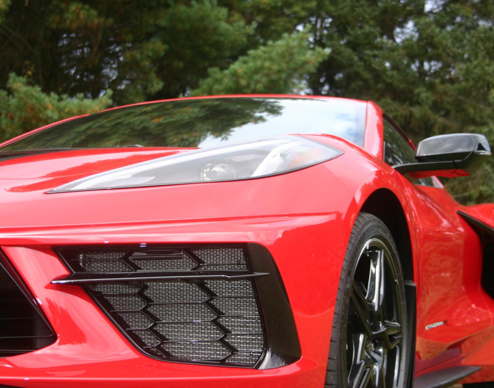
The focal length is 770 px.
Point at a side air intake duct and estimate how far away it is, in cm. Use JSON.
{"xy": [190, 301], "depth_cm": 170.8}
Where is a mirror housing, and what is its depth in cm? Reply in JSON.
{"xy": [447, 156], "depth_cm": 233.6}
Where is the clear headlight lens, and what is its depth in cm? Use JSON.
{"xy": [214, 164], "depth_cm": 186.5}
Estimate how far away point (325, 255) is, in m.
1.77
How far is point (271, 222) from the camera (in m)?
1.71
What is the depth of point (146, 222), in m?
1.68
